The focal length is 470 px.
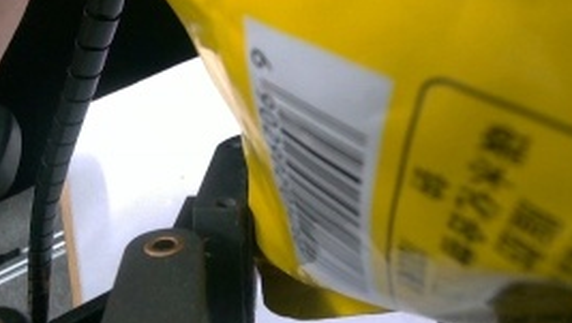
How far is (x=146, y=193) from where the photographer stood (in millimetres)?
287

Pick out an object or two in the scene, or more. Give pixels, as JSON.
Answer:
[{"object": "barcode panel", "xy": [320, 170]}]

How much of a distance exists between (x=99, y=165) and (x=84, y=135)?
41 millimetres

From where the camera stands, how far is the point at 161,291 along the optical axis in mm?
65

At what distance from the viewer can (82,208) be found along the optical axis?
0.957 feet

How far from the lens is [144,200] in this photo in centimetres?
28.4

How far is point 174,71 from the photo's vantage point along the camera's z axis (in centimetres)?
37.5

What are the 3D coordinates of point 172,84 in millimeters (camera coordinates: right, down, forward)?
(-88, -60, 362)

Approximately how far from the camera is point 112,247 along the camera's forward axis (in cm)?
26.4

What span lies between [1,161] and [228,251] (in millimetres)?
218

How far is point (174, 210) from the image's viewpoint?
27.1cm

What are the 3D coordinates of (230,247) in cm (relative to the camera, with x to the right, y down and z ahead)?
(-1.0, 1.5, 8.1)

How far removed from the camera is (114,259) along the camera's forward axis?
25.7cm
